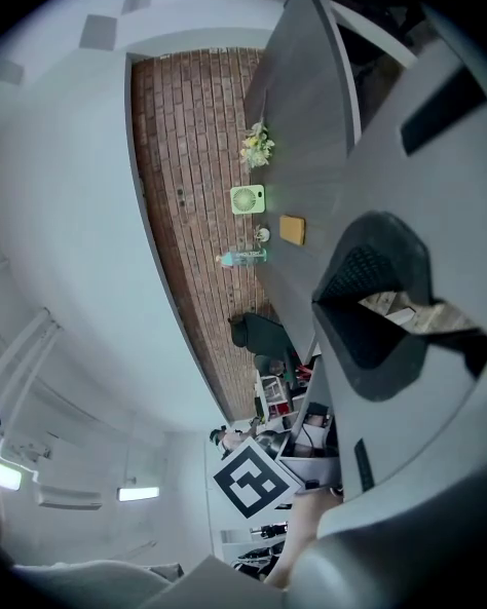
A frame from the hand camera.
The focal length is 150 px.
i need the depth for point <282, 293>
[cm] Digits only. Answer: 68.8
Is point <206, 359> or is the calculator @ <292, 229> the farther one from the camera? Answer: point <206, 359>
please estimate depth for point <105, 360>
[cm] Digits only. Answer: 133.5
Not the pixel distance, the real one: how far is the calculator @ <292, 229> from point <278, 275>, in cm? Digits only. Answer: 27.5
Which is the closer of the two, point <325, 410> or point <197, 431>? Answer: point <325, 410>
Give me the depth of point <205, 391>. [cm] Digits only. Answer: 194.0
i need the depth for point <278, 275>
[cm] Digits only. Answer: 69.9
